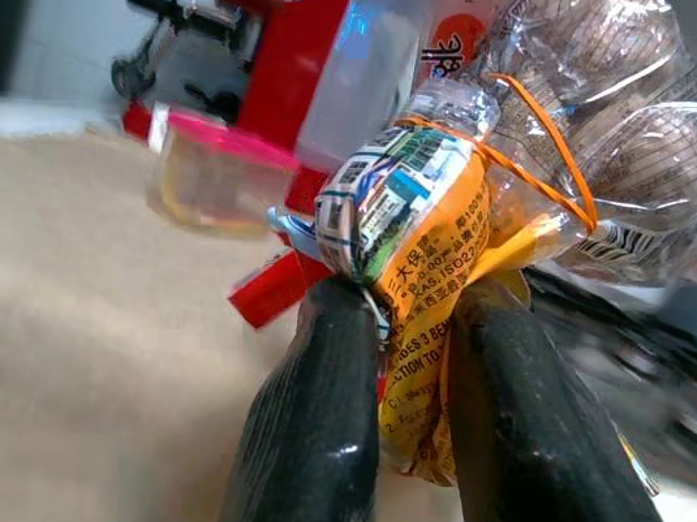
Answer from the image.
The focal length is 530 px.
The 3D distance between pixel (x=662, y=68) and pixel (x=607, y=74) comes to 12 millimetres.
The estimated depth of pixel (x=662, y=68) from the camera is 98 millimetres.
From where the picture was taken, pixel (x=625, y=190) is about 100 millimetres away.
Between pixel (x=4, y=263) and pixel (x=502, y=435), the one lying at greater depth is pixel (x=4, y=263).
